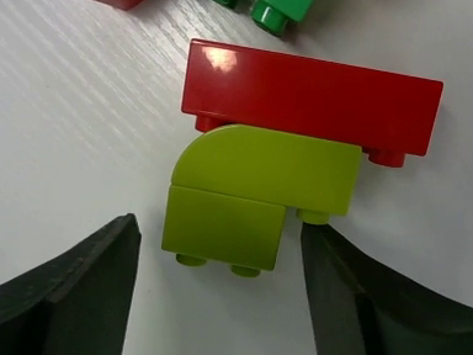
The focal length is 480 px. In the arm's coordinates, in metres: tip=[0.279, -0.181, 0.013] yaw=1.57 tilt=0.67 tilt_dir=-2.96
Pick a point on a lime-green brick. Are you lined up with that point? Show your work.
Lime-green brick: pixel (254, 194)
Where the gripper would land, going straight down: (219, 230)
Error right in the image ~ 0.013 m
Error up in the image ~ 0.017 m
Image right, in the arm's axes = (cos(yaw), sin(yaw)) = (cos(1.57), sin(1.57)) = (0.001, 1.000)
Image up, in the arm's axes = (-sin(yaw), cos(yaw)) = (-1.000, 0.001)
Move = error right * image right + error up * image up = 0.013 * (0.001, 1.000) + 0.017 * (-1.000, 0.001) = (-0.017, 0.013) m
Goal = tip + move = (0.279, -0.181) + (-0.017, 0.013) = (0.262, -0.168) m
Distance to move = sqrt((-0.017)**2 + 0.013**2) = 0.021 m
Lined up (within 0.02 m)? 0.021 >= 0.02, so no
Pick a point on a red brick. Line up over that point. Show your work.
Red brick: pixel (309, 99)
Where the gripper would land, going straight down: (219, 230)
Error right in the image ~ 0.027 m
Error up in the image ~ 0.041 m
Image right, in the arm's axes = (cos(yaw), sin(yaw)) = (cos(1.57), sin(1.57)) = (0.001, 1.000)
Image up, in the arm's axes = (-sin(yaw), cos(yaw)) = (-1.000, 0.001)
Move = error right * image right + error up * image up = 0.027 * (0.001, 1.000) + 0.041 * (-1.000, 0.001) = (-0.041, 0.027) m
Goal = tip + move = (0.279, -0.181) + (-0.041, 0.027) = (0.238, -0.154) m
Distance to move = sqrt((-0.041)**2 + 0.027**2) = 0.049 m
Lined up to begin with (within 0.02 m)? 0.049 >= 0.02, so no
